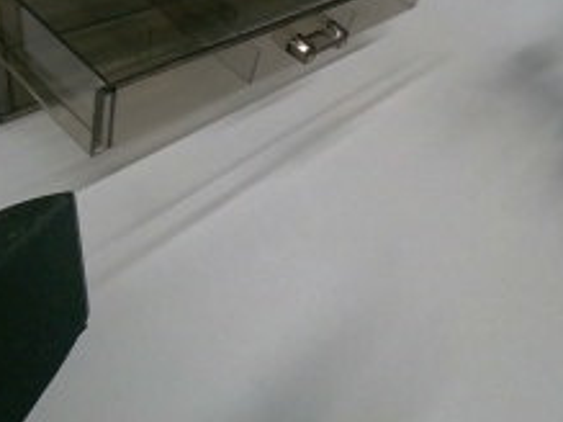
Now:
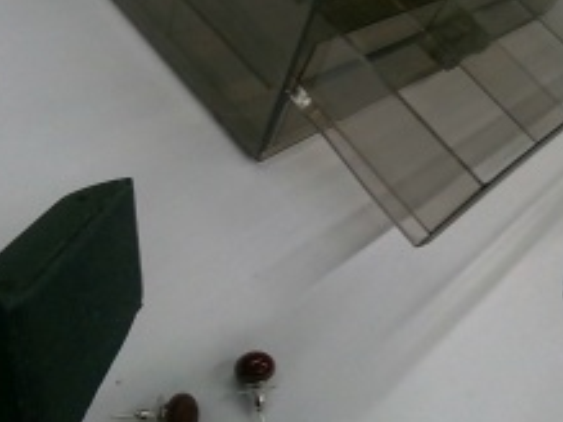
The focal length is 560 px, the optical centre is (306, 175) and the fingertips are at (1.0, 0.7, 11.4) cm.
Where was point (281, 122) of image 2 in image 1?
[3, 81]
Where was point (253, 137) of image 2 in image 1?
out of view
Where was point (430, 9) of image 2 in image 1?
out of view
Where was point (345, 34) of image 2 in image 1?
out of view
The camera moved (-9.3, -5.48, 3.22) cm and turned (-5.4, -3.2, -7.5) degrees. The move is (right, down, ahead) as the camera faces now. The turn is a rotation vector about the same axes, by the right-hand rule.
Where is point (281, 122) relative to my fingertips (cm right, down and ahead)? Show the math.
Match in image 1: (3, 81)
Lens distortion: small
Without the rotation = (3, 81) rotated by (5.4, 3.2, 7.5) degrees = (54, -8)
Shift in x = 54 - 281 = -227 px
Pixels from centre = 54 - 306 = -252 px
Depth = (focal length · move right - pixels from centre · move ahead) / shift = (560 · (-9.3) - (-252) · 3.22) / (-227) = (-5208 - (-811.44)) / (-227) = -4396.56 / (-227) = 19.4 cm
Right of the camera = (x - centre x) · depth / focal length = (281 - 306) · 19.4 / 560 = -0.9 cm
Down from the camera = (y - centre y) · depth / focal length = (122 - 175) · 19.4 / 560 = -1.8 cm
From the fingertips = (right, down, depth) - fingertips = (-0.9, -1.8, 19.4) - (1.0, 0.7, 11.4) = (-1.9, -2.5, 8.0) cm
Between the fingers? no
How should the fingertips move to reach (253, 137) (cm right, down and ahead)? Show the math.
Match in image 1: out of view, so can't triangulate
Depth ≈ 19.7 cm
Right of the camera = (x - centre x) · depth / focal length = (253 - 306) · 19.7 / 560 = -1.9 cm
Down from the camera = (y - centre y) · depth / focal length = (137 - 175) · 19.7 / 560 = -1.3 cm
From the fingertips = (right, down, depth) - fingertips = (-1.9, -1.3, 19.7) - (1.0, 0.7, 11.4) = (-2.9, -2.0, 8.3) cm
Between the fingers? no
